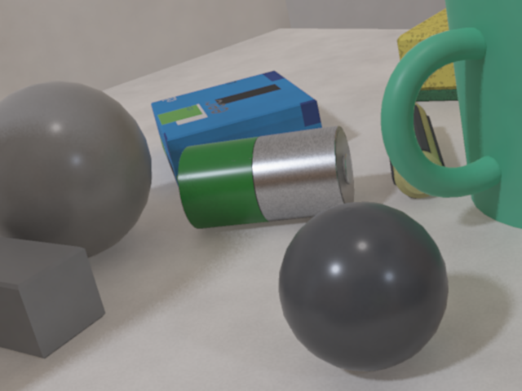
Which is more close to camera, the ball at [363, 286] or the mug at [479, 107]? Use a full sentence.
The ball at [363, 286] and the mug at [479, 107] differ in depth, and the closer of them is the ball.
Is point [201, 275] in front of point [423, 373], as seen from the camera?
no
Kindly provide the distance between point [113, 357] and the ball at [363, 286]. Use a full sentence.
Measured in 3D, the distance from point [113, 357] to the ball at [363, 286] is 93 millimeters.
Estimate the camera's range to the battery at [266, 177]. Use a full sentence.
Measured from the camera, the battery at [266, 177] is 294 millimeters away.
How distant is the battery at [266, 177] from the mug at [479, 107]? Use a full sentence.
The straight-line distance between the mug at [479, 107] and the battery at [266, 177] is 79 millimeters.
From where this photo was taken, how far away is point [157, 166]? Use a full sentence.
The photo places point [157, 166] at a depth of 414 millimeters.
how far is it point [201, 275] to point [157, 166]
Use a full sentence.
As the crow flies, point [201, 275] to point [157, 166] is 142 millimeters.
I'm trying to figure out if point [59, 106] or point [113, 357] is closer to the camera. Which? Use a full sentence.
Of point [59, 106] and point [113, 357], the camera is closer to point [113, 357].
